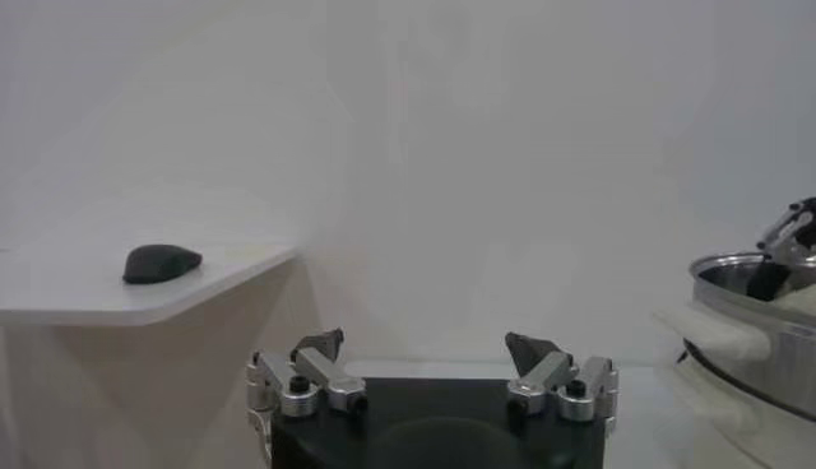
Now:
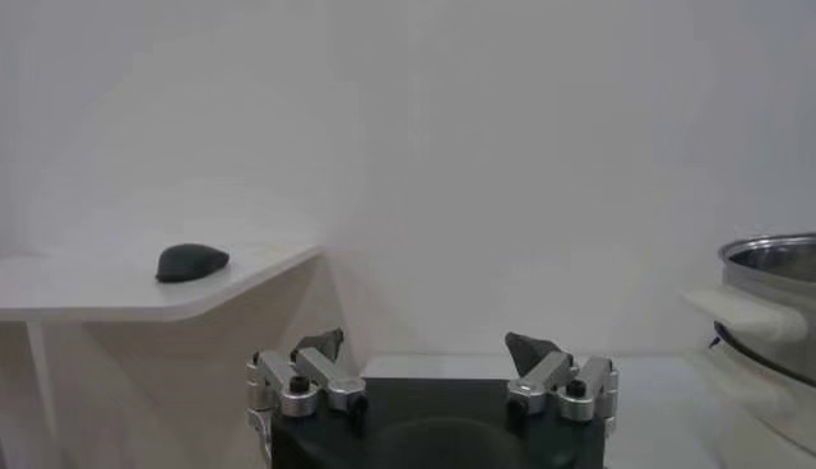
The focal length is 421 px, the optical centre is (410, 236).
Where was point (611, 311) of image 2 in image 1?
[586, 321]
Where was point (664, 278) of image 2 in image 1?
[638, 290]
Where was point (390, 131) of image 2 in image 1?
[372, 135]
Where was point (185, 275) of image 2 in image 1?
[154, 277]
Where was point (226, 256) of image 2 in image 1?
[198, 257]
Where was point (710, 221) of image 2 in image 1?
[684, 235]
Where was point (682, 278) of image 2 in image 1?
[656, 291]
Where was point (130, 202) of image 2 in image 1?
[101, 197]
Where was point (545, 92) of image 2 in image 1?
[527, 102]
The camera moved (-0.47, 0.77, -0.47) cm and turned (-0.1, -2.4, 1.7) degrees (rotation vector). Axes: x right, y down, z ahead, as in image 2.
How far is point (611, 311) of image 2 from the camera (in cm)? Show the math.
Same point in image 1: (586, 321)
Lens distortion: small
Without the rotation = (586, 321) rotated by (0.1, 2.4, -1.7) degrees = (610, 316)
Parallax in y = 316 - 311 = 5 px, too small to triangulate
Depth by eye ≈ 66.9 cm
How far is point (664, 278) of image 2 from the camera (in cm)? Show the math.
Same point in image 1: (638, 290)
Lens distortion: small
Without the rotation = (638, 290) rotated by (0.1, 2.4, -1.7) degrees = (663, 283)
Parallax in y = 283 - 278 = 5 px, too small to triangulate
Depth by eye ≈ 64.8 cm
